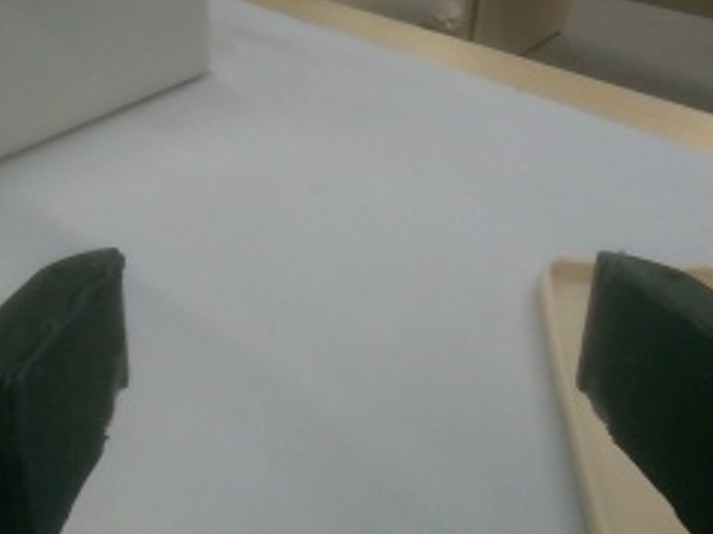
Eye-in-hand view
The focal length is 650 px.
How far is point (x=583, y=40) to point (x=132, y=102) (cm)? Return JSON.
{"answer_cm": 217.4}

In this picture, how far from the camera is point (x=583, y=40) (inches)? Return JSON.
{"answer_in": 89.1}

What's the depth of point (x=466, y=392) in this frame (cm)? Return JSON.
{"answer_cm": 25.1}

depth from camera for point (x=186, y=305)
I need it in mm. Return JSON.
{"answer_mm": 278}

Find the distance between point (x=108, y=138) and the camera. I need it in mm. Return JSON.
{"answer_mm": 380}

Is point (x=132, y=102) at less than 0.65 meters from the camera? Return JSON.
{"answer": true}

